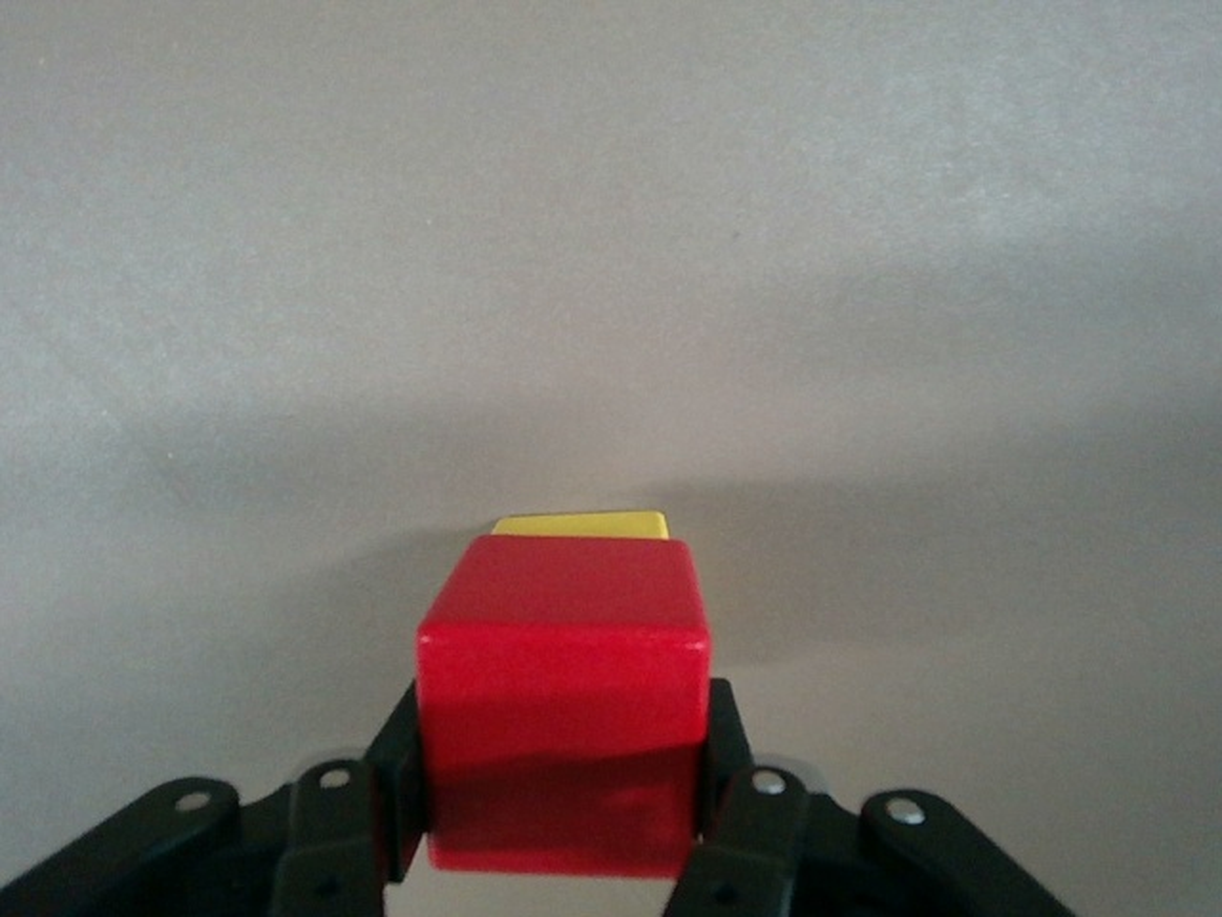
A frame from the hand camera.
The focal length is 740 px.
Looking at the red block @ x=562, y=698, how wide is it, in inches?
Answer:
2.0
